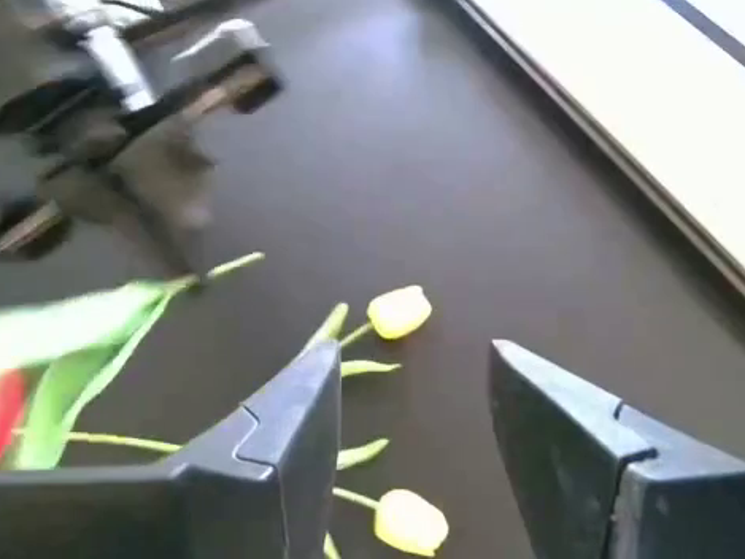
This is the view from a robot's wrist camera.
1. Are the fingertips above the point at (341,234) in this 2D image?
No
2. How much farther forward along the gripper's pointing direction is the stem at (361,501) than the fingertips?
18.8 centimeters
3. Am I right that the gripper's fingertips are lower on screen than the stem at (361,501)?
No
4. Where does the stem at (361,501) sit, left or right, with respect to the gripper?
Left
